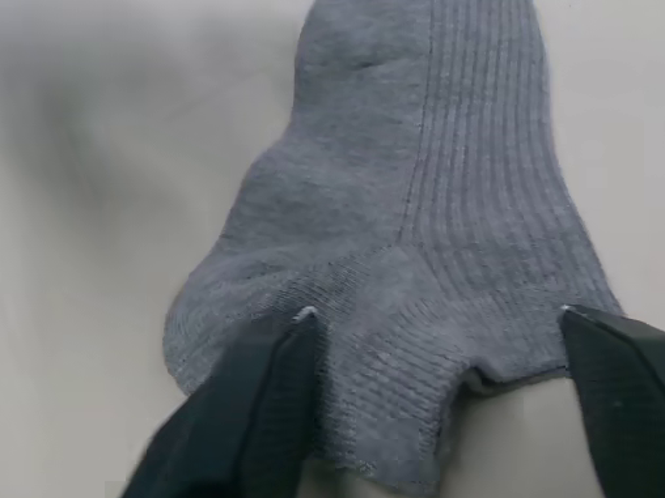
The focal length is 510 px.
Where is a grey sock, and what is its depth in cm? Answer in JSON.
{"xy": [407, 209], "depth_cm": 12.3}
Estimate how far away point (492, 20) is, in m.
0.157
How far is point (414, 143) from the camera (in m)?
0.135
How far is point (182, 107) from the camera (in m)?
0.170
